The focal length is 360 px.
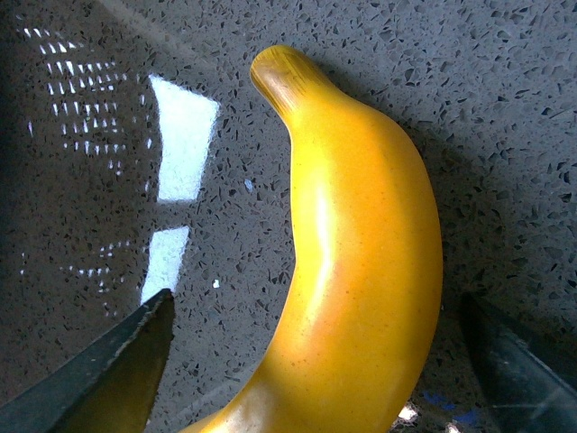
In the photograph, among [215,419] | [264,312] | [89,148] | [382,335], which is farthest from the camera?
[89,148]

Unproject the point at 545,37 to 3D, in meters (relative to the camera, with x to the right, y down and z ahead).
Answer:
(0.065, -0.047, 0.091)

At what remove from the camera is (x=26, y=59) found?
15.4cm

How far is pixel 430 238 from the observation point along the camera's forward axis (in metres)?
0.079

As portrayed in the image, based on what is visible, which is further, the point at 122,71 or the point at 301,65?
the point at 122,71

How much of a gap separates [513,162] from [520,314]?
41 millimetres

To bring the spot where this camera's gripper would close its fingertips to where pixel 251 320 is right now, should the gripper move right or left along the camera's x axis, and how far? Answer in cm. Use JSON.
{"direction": "left", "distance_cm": 2.1}

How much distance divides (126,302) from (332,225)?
0.105 m

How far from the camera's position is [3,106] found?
6.37 inches

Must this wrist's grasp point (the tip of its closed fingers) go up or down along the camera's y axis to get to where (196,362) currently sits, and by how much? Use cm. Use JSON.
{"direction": "down", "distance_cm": 3.1}

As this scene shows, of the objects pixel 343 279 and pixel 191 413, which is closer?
pixel 343 279

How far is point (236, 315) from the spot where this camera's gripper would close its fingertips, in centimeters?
3.9

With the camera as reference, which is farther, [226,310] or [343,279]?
[226,310]

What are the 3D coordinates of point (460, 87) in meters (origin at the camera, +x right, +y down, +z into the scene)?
(0.047, -0.037, 0.098)

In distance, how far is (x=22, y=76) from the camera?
6.13 inches

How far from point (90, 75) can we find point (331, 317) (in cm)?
13.6

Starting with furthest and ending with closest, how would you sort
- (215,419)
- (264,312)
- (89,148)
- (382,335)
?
(89,148)
(264,312)
(215,419)
(382,335)

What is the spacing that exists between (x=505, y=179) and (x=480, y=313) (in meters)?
0.036

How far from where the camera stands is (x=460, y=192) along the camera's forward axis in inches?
3.94

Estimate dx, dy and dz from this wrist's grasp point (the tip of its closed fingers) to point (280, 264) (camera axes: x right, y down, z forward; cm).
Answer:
(-1.0, -0.8, 2.0)

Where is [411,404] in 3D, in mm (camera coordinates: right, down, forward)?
(37, 56, 109)

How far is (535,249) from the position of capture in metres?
0.094

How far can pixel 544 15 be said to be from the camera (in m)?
0.090

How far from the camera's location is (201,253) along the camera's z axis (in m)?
0.131

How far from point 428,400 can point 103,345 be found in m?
0.091

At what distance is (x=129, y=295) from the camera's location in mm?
144

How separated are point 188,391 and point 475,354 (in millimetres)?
102
